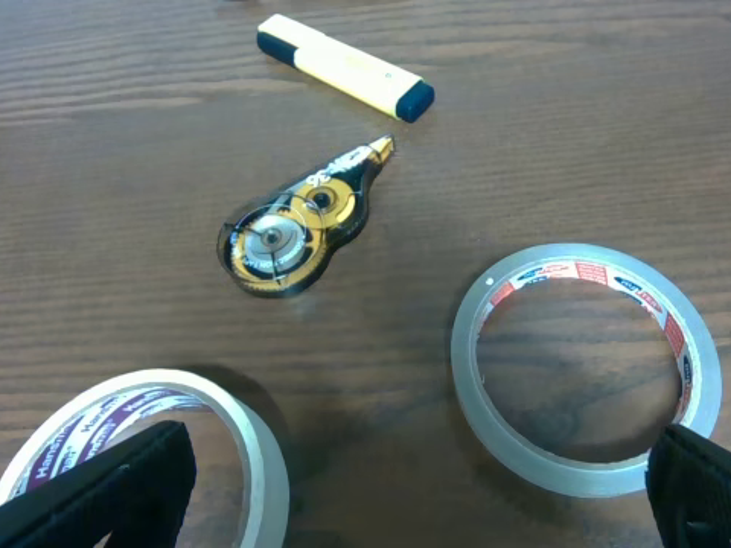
If the left and right halves of the photo were swapped, would the tape roll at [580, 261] end up in the left half?
Answer: Yes
Should the operator aim the camera further right or left to push the tape roll out of the frame sooner?
Answer: Left
If I nudge the yellow-black correction tape dispenser horizontally to decrease its separation from the gripper, does it move right or left?
Answer: Right
